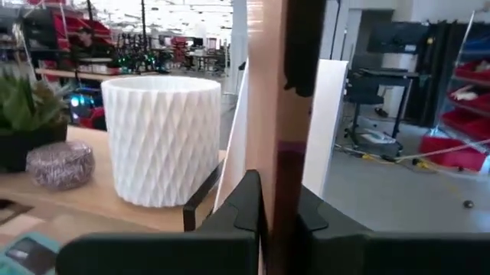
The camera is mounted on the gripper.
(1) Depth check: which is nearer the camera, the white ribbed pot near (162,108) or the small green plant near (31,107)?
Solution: The nearer one is the white ribbed pot.
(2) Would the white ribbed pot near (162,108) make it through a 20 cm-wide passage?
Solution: yes
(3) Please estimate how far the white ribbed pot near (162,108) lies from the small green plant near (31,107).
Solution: Looks like 20 cm.
